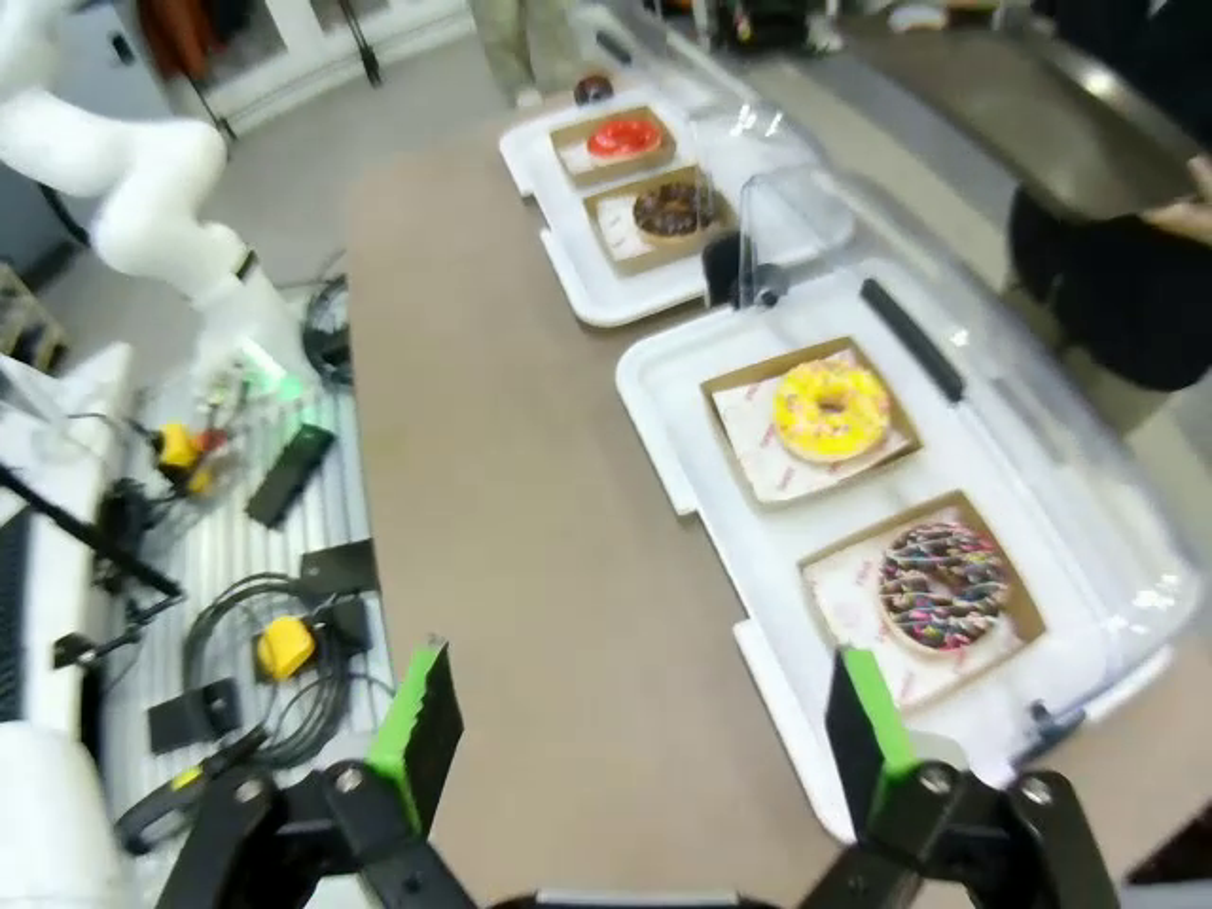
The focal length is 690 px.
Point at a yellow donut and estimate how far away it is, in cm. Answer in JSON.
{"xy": [830, 406], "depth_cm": 54.2}
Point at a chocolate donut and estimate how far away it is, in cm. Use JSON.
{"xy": [944, 591], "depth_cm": 41.8}
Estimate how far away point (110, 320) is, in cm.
265.7
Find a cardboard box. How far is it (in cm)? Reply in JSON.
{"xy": [771, 368], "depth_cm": 56.9}
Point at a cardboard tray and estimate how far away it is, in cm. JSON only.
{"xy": [574, 133], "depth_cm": 84.9}
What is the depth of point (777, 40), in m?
2.613
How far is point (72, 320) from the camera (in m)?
2.790
